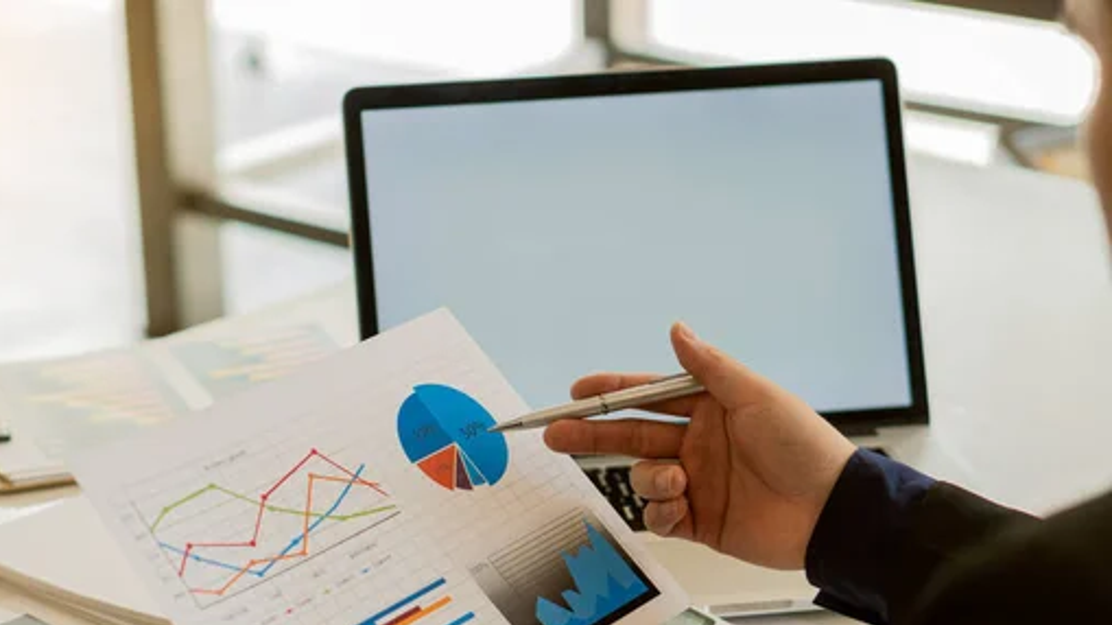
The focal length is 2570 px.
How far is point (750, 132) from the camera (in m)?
1.421
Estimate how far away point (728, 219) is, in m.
1.419
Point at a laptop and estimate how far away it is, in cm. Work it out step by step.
Position in the image: (649, 230)
Edges: (352, 191), (912, 261)
Apparent size = sqrt((912 - 352)**2 + (261 - 191)**2) = 564 px
Actual size ~ 31.0 cm
Depth = focal length * actual size / apparent size = 2570 * 31.0 / 564 = 141.3 cm
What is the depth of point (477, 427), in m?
1.188
